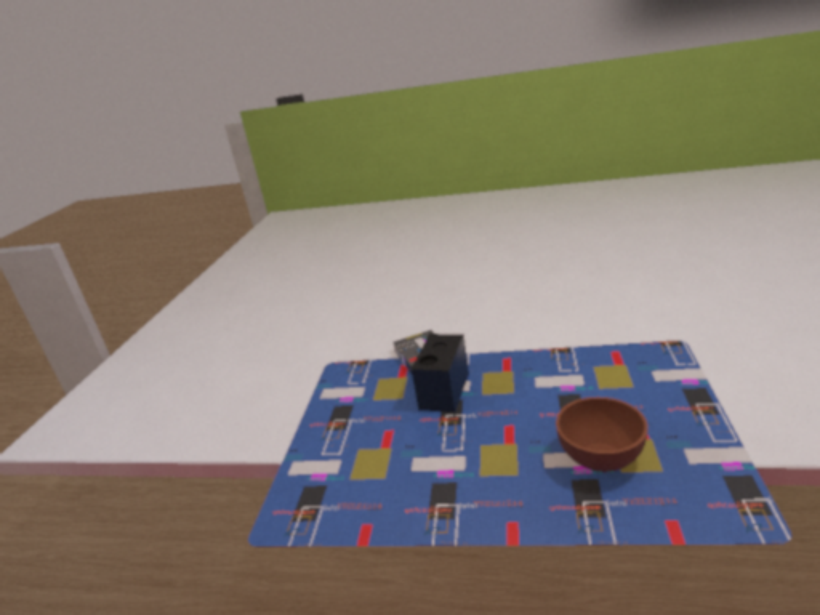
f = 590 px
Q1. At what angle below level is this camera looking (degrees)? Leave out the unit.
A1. 27

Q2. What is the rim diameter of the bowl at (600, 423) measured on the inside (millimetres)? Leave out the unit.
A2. 94

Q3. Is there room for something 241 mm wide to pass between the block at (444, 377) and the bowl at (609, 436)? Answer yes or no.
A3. No.

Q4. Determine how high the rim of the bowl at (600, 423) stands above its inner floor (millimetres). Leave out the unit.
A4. 49

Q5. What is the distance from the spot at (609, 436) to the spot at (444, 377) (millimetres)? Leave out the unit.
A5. 222

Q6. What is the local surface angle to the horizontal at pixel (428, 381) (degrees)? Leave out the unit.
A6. 90

